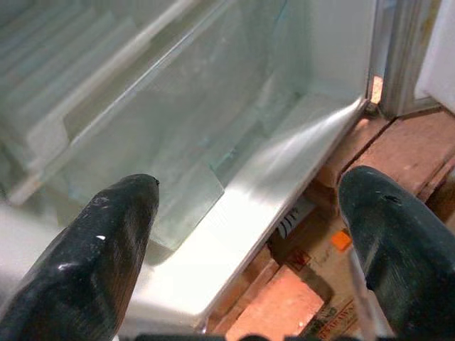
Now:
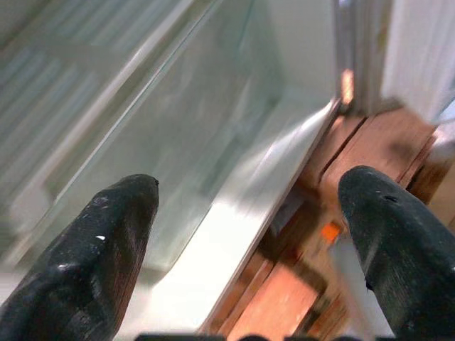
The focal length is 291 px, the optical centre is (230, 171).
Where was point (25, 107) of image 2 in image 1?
[53, 50]
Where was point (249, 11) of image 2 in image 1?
out of view
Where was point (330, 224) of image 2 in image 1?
[341, 232]
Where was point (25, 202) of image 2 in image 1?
[42, 136]
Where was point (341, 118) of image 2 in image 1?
[367, 118]
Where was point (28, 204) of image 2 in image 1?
[45, 139]
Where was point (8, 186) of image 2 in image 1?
[26, 120]
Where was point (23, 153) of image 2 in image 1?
[47, 90]
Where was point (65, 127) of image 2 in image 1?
[94, 67]
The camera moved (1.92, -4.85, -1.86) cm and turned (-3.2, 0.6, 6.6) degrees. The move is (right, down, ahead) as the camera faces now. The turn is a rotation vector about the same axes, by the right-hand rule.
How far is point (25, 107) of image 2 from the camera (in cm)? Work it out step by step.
Same point in image 1: (53, 50)
Lens distortion: small
Corrected for the turn = (53, 50) rotated by (3.2, -0.6, -6.6) degrees = (30, 52)
Shift in y = 52 - 107 = -55 px
Pixels from centre = 52 - 171 = -119 px
Depth = (focal length × move down - pixels from centre × move ahead) / shift = (291 × (-4.85) - (-119) × (-1.86)) / (-55) = (-1411.35 - 221.34) / (-55) = -1632.69 / (-55) = 29.7 cm
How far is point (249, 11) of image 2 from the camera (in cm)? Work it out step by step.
Same point in image 1: out of view, so can't triangulate
Depth by eye ≈ 36.3 cm
